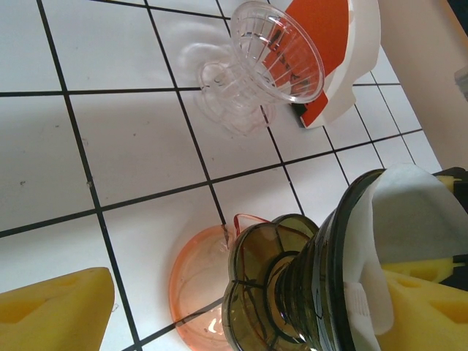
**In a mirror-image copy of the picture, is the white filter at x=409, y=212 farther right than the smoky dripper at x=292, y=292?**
No.

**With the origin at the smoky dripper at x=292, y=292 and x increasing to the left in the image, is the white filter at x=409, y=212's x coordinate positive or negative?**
Negative.

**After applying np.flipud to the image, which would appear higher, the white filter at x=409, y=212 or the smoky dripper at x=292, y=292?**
The smoky dripper.

